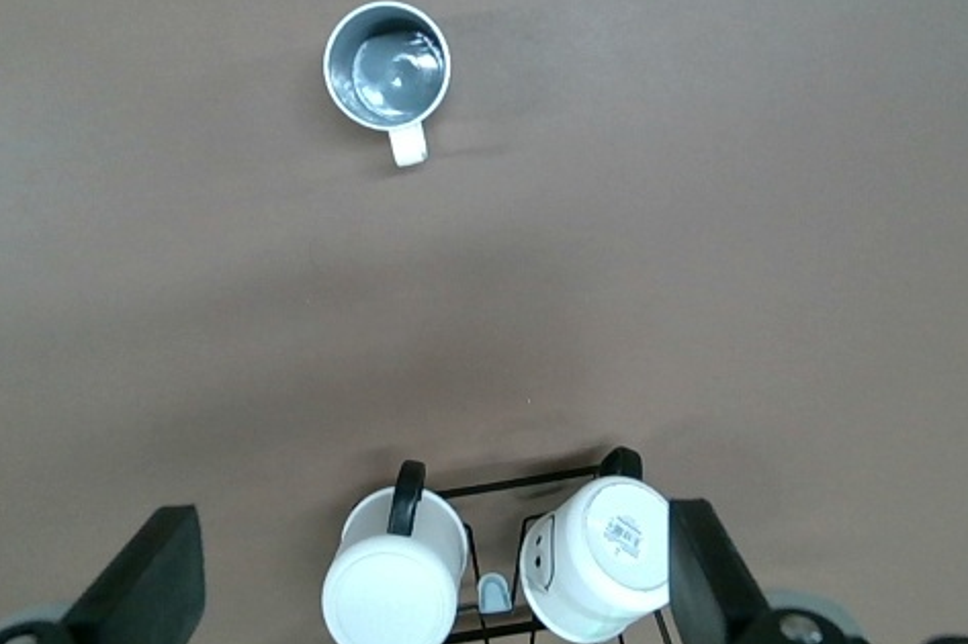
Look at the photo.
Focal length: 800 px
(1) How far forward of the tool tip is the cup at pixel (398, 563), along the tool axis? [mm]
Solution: 327 mm
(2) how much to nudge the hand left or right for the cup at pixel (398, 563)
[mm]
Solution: 44 mm to the left
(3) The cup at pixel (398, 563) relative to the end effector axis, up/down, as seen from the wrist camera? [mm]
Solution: 196 mm down
